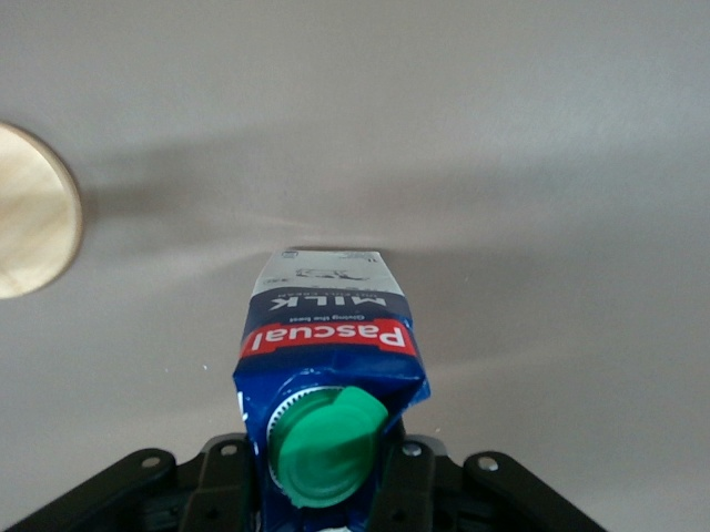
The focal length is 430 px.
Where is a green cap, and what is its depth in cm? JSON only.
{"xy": [324, 438], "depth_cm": 11.7}
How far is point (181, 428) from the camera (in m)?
0.344
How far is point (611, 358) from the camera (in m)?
0.354
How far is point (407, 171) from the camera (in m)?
0.317
